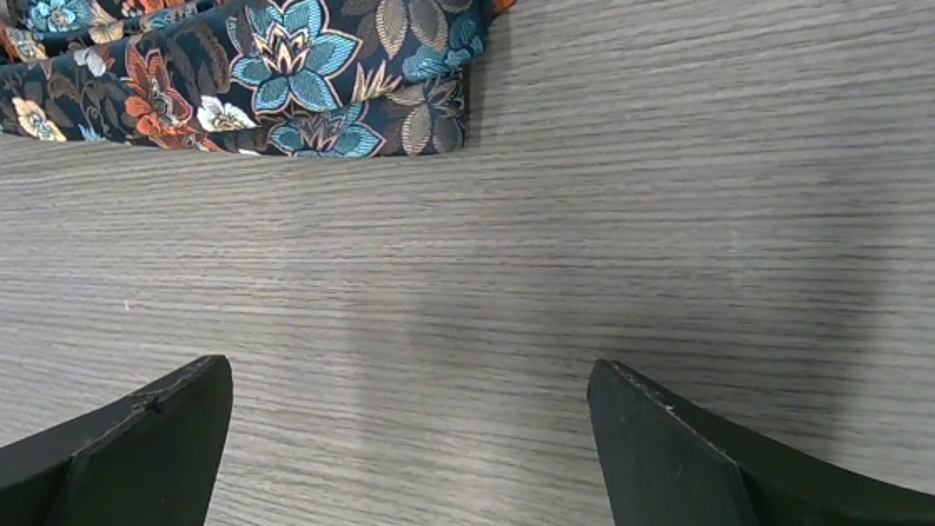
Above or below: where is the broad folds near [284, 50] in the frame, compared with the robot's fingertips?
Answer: above
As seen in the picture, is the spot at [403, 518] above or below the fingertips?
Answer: below
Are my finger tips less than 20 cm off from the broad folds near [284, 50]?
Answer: yes
